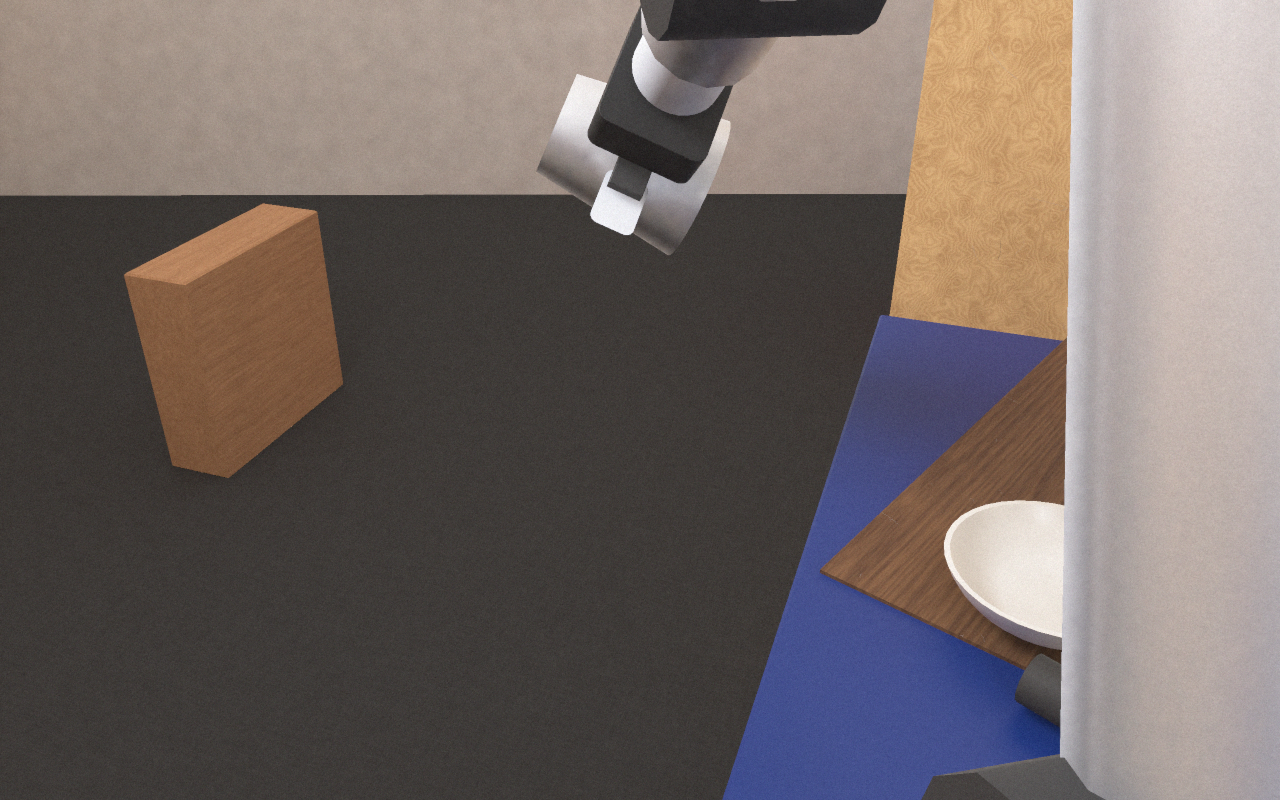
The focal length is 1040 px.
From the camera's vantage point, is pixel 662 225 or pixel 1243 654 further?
pixel 662 225

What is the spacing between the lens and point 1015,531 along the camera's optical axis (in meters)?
0.57

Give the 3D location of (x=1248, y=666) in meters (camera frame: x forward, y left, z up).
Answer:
(0.135, -0.079, -0.035)

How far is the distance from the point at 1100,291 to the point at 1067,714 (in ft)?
0.23

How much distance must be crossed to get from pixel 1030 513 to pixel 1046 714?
0.446 ft

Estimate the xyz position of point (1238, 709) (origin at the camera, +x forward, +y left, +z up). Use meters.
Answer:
(0.137, -0.079, -0.041)

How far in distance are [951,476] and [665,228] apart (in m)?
0.23

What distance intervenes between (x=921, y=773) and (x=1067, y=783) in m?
0.31

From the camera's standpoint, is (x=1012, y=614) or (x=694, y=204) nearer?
(x=1012, y=614)

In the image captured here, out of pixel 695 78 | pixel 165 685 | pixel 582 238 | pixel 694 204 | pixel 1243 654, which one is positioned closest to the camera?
pixel 1243 654

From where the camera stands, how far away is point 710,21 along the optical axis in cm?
40.5

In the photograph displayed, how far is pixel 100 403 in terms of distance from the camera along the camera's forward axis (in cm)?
251.8

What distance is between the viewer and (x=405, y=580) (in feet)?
6.42

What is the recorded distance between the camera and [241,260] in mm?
2161

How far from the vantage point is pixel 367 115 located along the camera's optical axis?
3.72 metres

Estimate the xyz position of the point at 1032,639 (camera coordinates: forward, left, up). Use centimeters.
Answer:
(49.1, -18.5, -11.3)

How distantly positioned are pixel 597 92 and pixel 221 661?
4.923 ft

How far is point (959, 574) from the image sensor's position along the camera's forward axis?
531 millimetres

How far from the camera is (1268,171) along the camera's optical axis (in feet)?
0.41

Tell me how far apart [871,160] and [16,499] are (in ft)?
9.69

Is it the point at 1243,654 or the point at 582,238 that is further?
the point at 582,238

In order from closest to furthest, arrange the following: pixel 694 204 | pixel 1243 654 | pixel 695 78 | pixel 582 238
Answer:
pixel 1243 654 → pixel 695 78 → pixel 694 204 → pixel 582 238

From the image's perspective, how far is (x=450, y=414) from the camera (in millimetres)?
2488
